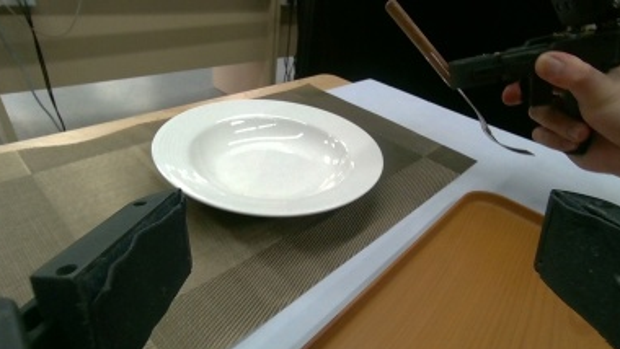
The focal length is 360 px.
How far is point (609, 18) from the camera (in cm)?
28.6
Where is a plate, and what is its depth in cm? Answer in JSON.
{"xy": [263, 157], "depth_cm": 37.5}
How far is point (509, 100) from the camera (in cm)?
34.3
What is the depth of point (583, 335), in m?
0.244
